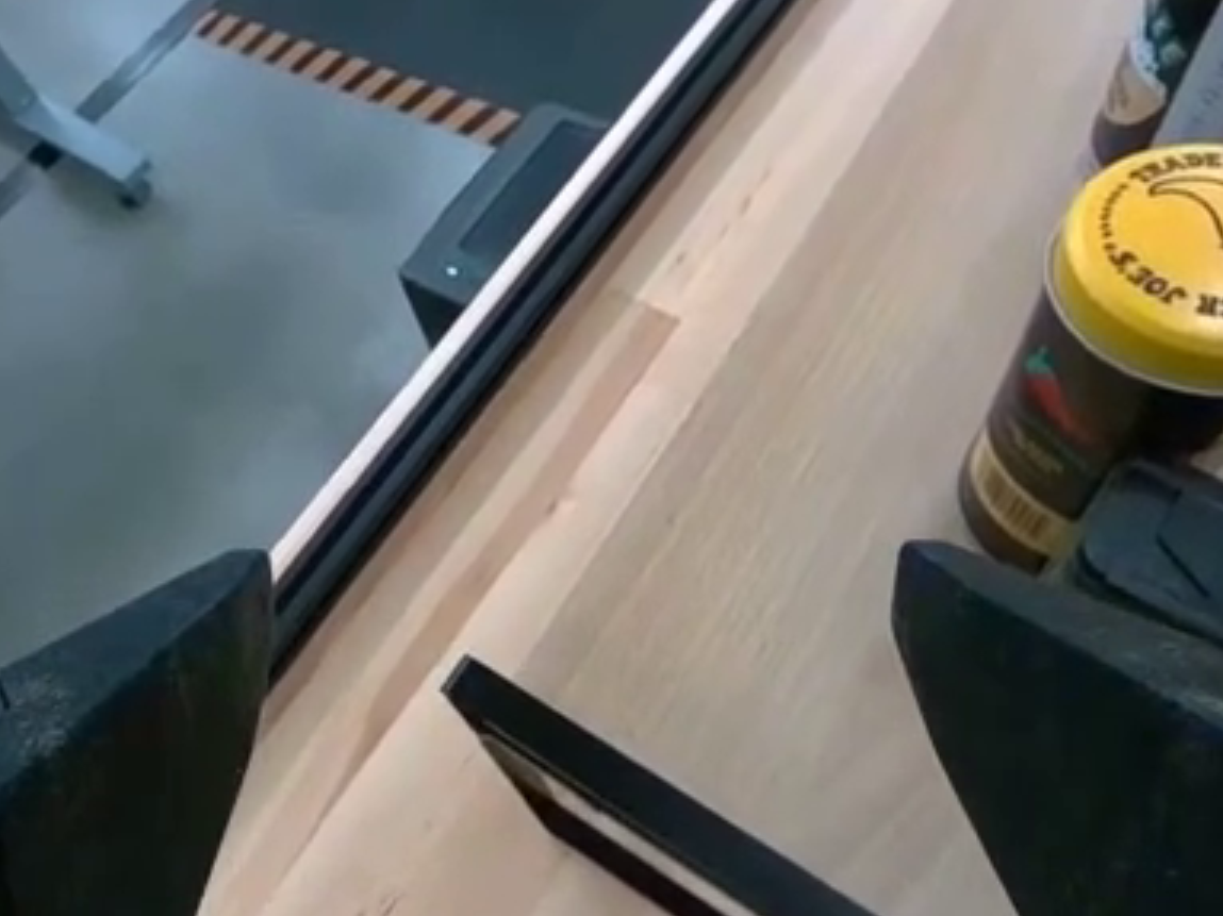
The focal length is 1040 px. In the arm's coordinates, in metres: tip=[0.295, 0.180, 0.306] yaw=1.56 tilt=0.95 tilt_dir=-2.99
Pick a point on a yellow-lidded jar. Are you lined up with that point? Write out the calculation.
Yellow-lidded jar: at (1163, 349)
Where the gripper would land if lowered vertically: (666, 835)
Gap right in the image ≈ 0.094 m
Gap up in the image ≈ 0.059 m
Image right, in the arm's axes = (cos(yaw), sin(yaw)) = (cos(1.56), sin(1.56)) = (0.011, 1.000)
Image up, in the arm's axes = (-sin(yaw), cos(yaw)) = (-1.000, 0.011)
Move = gap right · image right + gap up · image up = 0.094 · (0.011, 1.000) + 0.059 · (-1.000, 0.011) = (-0.058, 0.095) m
Goal = tip + move = (0.295, 0.180) + (-0.058, 0.095) = (0.237, 0.275) m
Distance to move = √((-0.058)² + 0.095²) = 0.111 m
Lined up (within 0.02 m)? 0.111 ≥ 0.02, so no
